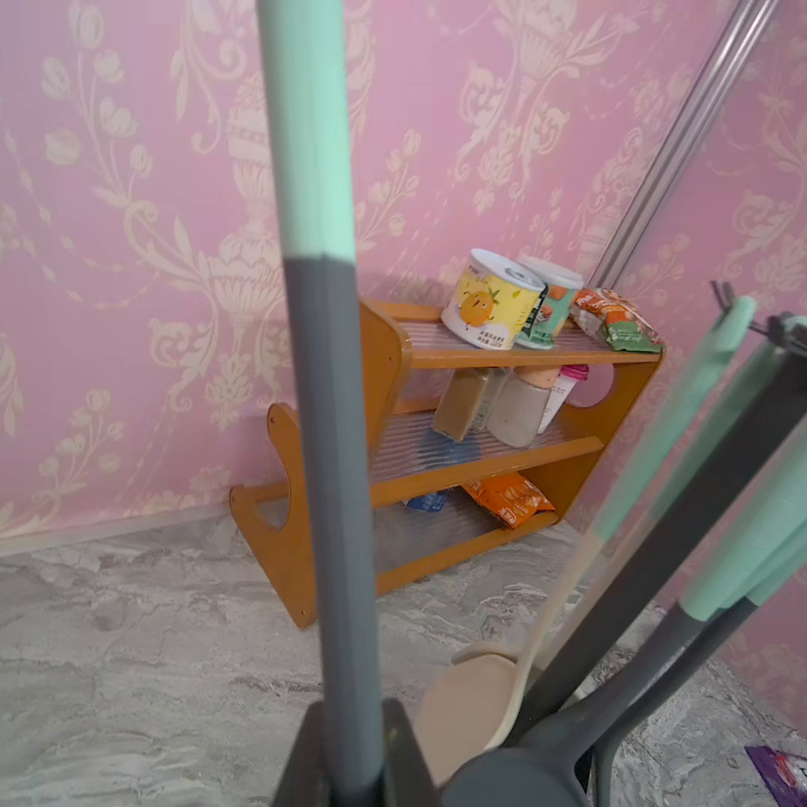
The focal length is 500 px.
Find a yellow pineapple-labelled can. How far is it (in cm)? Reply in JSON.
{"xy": [497, 289], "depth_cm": 43.5}
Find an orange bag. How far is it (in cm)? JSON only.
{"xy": [507, 494], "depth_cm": 75.9}
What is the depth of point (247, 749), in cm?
40.5
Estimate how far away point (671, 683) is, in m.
0.24
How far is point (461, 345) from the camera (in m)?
0.45
